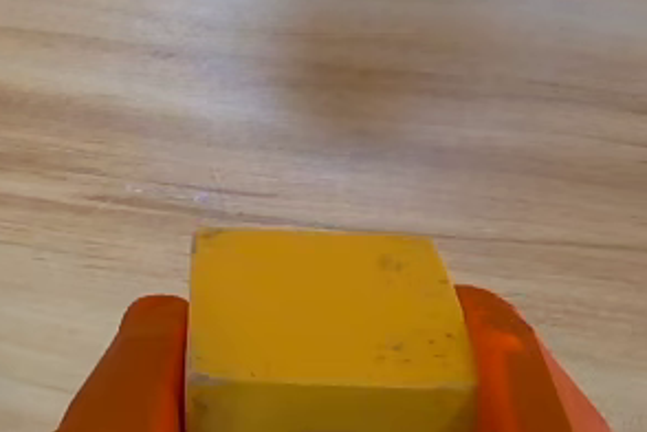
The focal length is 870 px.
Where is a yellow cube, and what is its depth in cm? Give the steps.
Location: (331, 369)
Edges: (188, 381), (474, 381)
Apparent size = 474 - 188 = 286 px
True size ≈ 4.2 cm
Distance = focal length · true size / apparent size = 870 · 4.2 / 286 = 12.8 cm
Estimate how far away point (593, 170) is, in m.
0.214
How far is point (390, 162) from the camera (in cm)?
21.9
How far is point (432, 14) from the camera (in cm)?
20.0
